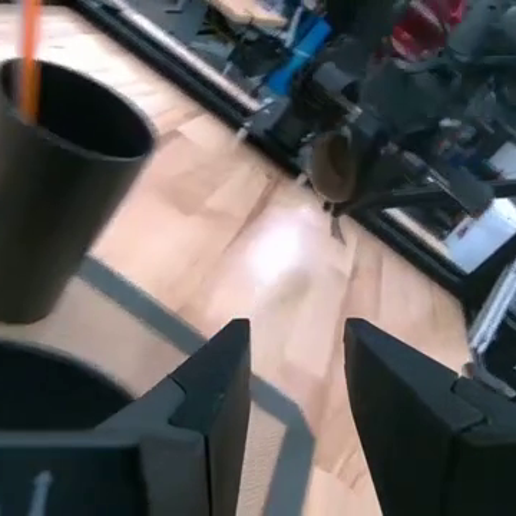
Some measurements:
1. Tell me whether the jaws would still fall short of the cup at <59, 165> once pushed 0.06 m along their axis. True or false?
true
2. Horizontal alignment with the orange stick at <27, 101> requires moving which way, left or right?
left
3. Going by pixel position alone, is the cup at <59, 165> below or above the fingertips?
above
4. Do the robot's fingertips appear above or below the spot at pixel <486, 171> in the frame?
below
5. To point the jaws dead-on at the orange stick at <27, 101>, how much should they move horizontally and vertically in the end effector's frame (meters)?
left by 0.121 m, up by 0.053 m
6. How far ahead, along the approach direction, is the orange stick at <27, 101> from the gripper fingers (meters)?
approximately 0.137 m
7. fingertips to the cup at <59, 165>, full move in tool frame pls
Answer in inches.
left by 3.7 in, up by 1.1 in, forward by 3.9 in
